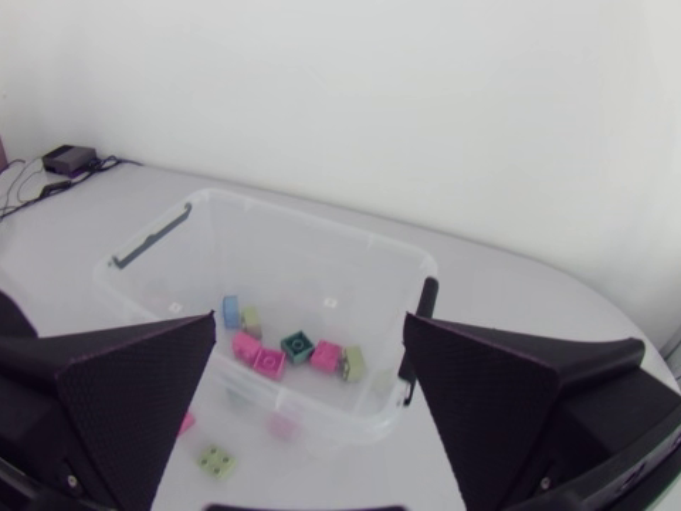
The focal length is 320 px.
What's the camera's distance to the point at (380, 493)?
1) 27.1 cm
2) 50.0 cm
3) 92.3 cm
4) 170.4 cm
1) 27.1 cm
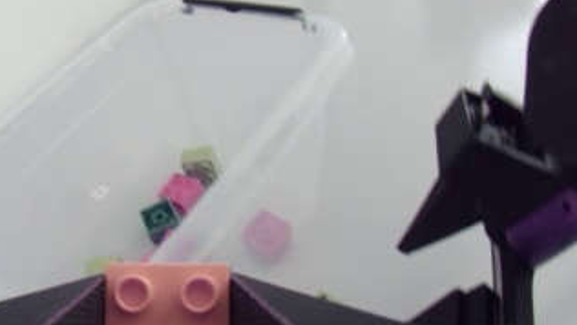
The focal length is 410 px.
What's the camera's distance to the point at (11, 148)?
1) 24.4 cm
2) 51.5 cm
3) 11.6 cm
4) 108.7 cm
1) 24.4 cm
